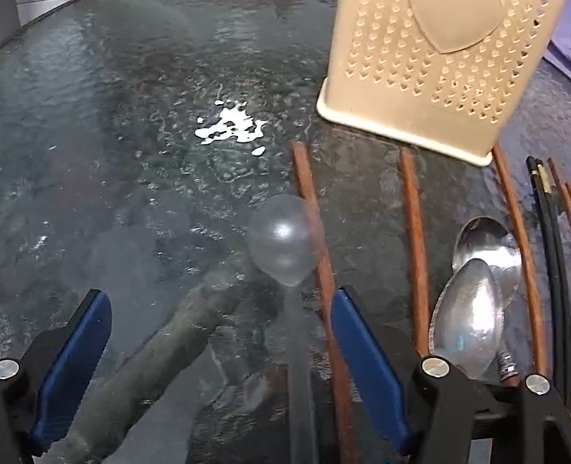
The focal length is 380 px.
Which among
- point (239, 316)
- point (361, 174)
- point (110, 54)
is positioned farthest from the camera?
point (110, 54)

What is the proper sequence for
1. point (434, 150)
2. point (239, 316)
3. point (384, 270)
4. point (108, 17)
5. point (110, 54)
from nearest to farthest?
point (239, 316)
point (384, 270)
point (434, 150)
point (110, 54)
point (108, 17)

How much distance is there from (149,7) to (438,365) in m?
0.447

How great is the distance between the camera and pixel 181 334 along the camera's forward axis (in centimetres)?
15.0

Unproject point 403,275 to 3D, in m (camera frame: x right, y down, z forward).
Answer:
(0.059, 0.022, 0.184)

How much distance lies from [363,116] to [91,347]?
0.219 meters

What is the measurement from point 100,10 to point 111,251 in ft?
1.139

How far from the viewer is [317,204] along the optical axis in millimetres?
205

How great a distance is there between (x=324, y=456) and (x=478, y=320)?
8.5 cm

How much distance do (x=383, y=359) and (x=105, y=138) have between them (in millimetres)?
208

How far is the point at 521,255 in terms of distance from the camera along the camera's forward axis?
19.9 centimetres

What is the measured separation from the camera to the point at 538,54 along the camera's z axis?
0.175 meters

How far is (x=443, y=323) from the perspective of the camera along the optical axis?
0.157 m

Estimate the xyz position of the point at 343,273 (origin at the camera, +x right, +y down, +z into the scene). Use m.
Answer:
(0.028, 0.020, 0.180)

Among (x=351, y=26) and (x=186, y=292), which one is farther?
(x=351, y=26)

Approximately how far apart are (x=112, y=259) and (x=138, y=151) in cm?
7.7

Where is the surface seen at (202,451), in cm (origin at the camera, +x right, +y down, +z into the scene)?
(-2.7, 8.2, 12.2)

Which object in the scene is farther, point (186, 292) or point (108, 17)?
point (108, 17)

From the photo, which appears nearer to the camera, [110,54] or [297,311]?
[297,311]

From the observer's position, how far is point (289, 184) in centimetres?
21.2

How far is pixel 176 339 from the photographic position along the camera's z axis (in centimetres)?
14.8

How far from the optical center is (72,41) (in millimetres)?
297

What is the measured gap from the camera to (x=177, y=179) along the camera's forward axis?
0.202 meters
